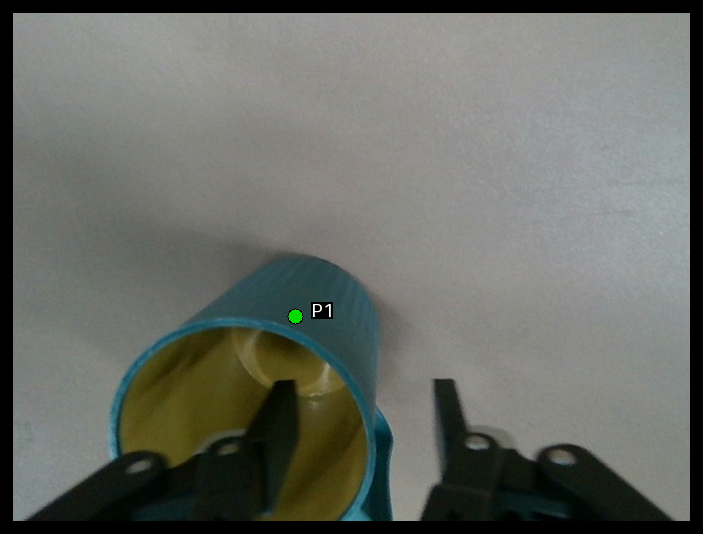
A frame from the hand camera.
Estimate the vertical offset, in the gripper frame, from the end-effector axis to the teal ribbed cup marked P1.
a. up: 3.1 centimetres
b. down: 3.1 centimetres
a

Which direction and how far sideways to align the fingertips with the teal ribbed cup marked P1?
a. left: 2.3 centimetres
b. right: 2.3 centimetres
a

